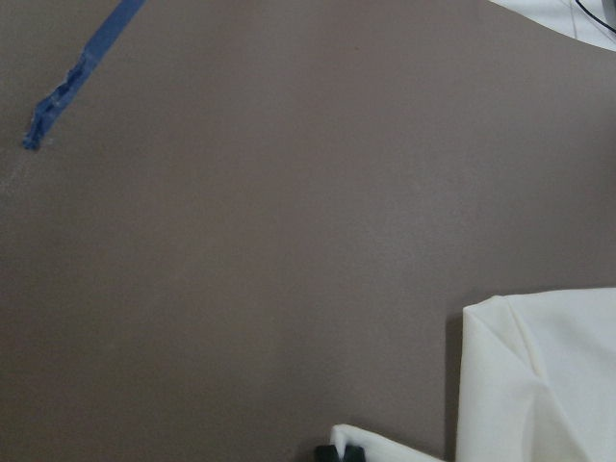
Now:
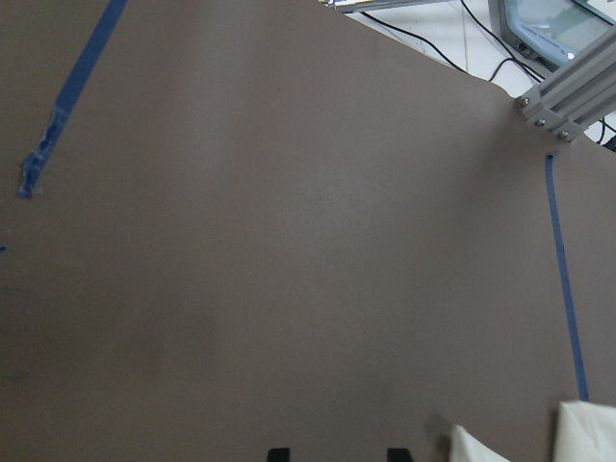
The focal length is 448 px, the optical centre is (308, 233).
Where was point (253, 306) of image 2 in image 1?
[314, 306]
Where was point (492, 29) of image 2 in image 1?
[607, 21]
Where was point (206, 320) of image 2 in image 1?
[247, 319]
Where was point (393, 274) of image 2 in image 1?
[511, 279]
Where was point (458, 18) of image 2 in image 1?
[565, 10]
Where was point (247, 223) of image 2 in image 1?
[311, 198]
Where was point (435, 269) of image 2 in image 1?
[571, 275]
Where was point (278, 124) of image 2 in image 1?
[355, 85]
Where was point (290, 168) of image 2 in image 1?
[368, 136]
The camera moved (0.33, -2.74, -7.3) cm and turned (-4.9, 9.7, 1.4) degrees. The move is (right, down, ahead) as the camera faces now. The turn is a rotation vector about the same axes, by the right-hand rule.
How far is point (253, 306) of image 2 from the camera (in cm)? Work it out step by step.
Match in image 1: (314, 306)
Lens distortion: small
Corrected for the turn = (314, 306) rotated by (4.9, -9.7, -1.4) degrees = (239, 268)
Parallax in y = 268 - 306 = -38 px
Pixels from centre = 268 - 233 = 35 px
Depth = (focal length * move down - pixels from centre * move ahead) / parallax = (448 * (-2.74) - 35 * (-7.3)) / (-38) = (-1227.52 - (-255.5)) / (-38) = -972.02 / (-38) = 25.6 cm
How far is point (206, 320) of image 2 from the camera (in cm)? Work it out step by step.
Match in image 1: (247, 319)
Lens distortion: small
Corrected for the turn = (247, 319) rotated by (4.9, -9.7, -1.4) degrees = (170, 285)
Parallax in x = 170 - 206 = -36 px
Pixels from centre = 170 - 308 = -138 px
Depth = (focal length * move right - pixels from centre * move ahead) / parallax = (448 * 0.33 - (-138) * (-7.3)) / (-36) = (147.84 - 1007.4) / (-36) = -859.56 / (-36) = 23.9 cm
